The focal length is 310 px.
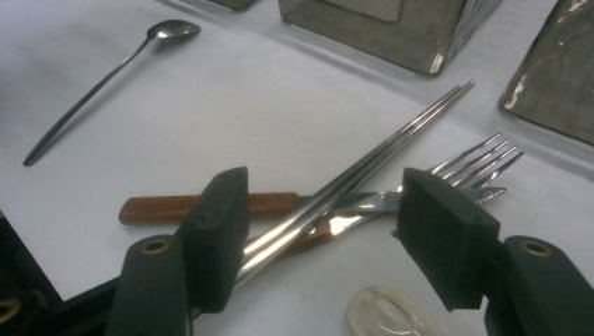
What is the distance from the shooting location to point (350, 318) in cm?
13.6

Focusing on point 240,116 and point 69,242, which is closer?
point 69,242

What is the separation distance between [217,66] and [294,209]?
151mm

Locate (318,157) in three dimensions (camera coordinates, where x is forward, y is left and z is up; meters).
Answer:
(0.188, -0.014, 0.007)

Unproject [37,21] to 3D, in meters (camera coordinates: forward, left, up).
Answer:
(0.317, 0.271, 0.154)

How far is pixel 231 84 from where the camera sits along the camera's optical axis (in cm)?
23.4

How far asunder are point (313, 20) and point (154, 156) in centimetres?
16.3

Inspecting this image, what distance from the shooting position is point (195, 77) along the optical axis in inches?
9.60

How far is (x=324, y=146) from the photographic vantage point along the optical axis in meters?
0.193

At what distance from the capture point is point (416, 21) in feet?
0.626

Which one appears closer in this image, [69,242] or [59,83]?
[69,242]

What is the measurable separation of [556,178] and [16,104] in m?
0.383

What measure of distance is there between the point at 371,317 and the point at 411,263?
0.032 metres

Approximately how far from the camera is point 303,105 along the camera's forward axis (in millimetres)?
214

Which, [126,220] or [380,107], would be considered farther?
[380,107]

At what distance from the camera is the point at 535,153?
175 millimetres

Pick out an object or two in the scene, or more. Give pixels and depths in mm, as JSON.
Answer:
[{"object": "spoon", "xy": [174, 30], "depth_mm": 270}, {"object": "fork", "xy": [482, 157], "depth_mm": 174}, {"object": "knife", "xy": [271, 205], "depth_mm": 163}, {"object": "metal chopsticks", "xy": [371, 157], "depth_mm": 176}]

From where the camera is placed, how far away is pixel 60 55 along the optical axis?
0.919 ft
